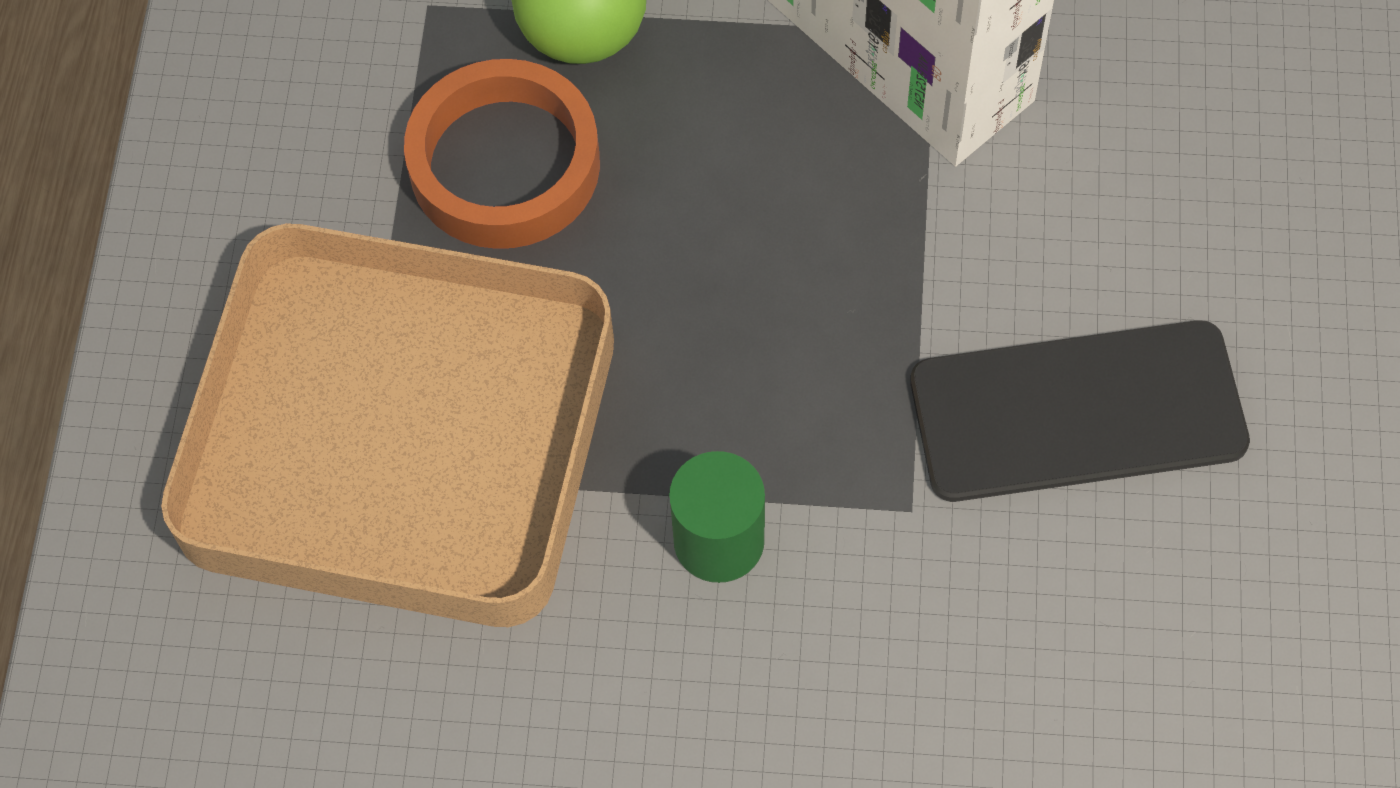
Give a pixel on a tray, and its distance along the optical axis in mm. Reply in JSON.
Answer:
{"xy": [392, 424], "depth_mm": 1166}

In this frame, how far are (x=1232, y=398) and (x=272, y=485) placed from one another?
461mm

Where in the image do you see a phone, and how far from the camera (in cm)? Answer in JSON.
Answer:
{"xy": [1078, 410], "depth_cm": 115.5}

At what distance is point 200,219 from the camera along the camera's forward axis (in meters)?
1.221

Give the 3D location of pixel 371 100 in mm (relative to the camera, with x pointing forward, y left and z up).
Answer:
(1249, 170, 152)

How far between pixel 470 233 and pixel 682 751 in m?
0.284

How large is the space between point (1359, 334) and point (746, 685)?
349mm

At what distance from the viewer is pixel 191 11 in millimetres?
1275

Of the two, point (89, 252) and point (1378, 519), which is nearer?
point (1378, 519)

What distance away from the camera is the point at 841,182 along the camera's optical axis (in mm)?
1221

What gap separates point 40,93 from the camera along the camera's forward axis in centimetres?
228.9

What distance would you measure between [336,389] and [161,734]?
186 mm

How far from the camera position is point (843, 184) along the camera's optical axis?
1.221m

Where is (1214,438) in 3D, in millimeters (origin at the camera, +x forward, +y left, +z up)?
(1148, -244, -21)

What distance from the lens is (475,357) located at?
46.48 inches

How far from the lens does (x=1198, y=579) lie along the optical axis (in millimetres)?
1127

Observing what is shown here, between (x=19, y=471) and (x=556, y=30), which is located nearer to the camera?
(x=556, y=30)

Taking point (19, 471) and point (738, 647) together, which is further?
point (19, 471)

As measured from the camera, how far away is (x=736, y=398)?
117.1 cm
